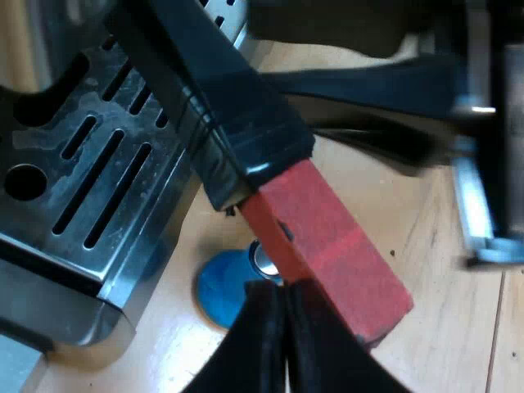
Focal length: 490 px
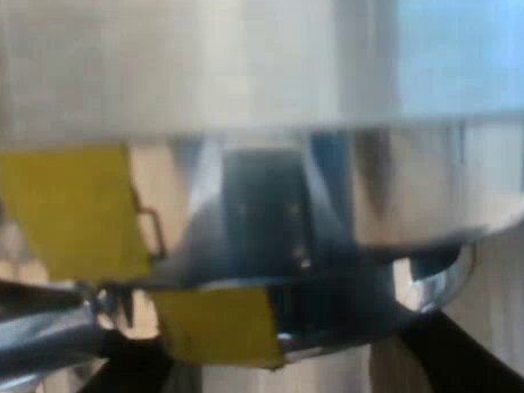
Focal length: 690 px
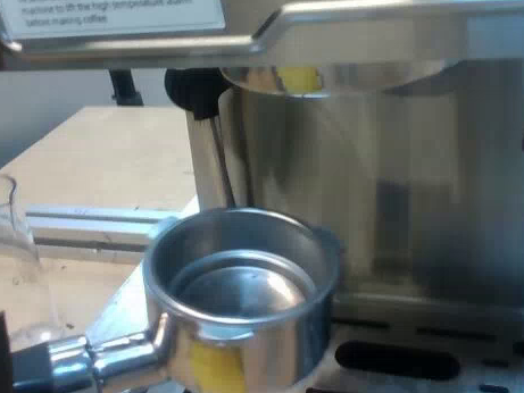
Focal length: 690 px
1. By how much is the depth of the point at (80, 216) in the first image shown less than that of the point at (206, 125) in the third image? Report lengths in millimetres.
93
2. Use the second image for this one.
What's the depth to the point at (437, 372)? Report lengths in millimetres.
81
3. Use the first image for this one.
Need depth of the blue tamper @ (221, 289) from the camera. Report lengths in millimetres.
291
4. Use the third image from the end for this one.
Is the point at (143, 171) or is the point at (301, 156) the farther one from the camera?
point at (143, 171)
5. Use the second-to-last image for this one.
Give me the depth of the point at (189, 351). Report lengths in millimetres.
83
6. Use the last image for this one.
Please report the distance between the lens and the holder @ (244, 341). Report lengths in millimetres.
200
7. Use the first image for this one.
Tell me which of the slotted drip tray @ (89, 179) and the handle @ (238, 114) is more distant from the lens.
slotted drip tray
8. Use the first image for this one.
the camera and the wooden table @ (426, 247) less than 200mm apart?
no
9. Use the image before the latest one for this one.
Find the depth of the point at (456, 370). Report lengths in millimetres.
80
